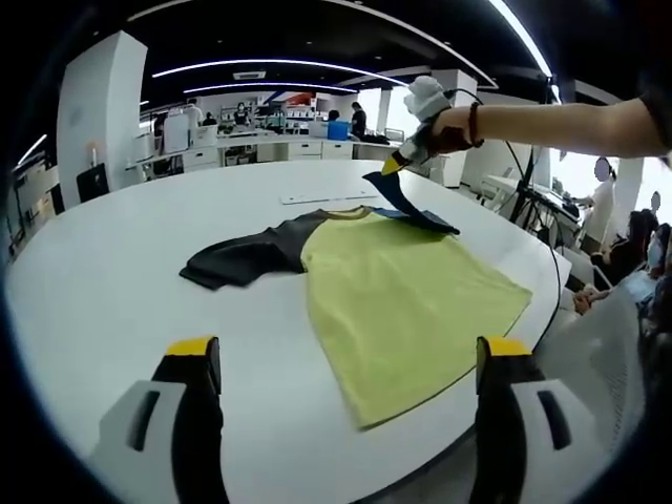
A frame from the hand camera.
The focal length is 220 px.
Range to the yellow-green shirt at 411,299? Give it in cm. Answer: 28.7
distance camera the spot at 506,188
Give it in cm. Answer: 175.7
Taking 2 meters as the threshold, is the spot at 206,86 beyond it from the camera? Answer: Yes
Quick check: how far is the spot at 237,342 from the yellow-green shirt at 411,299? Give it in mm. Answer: 224
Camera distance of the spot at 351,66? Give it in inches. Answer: 165.8
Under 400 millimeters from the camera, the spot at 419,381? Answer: Yes
